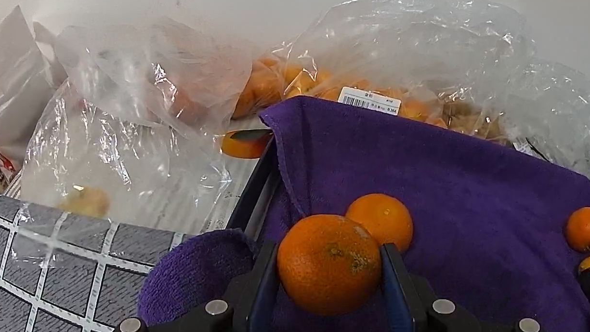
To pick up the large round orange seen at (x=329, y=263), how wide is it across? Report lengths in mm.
38 millimetres
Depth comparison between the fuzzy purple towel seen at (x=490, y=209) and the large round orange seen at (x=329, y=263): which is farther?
The fuzzy purple towel
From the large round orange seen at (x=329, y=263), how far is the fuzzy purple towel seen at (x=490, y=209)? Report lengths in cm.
17.8 centimetres
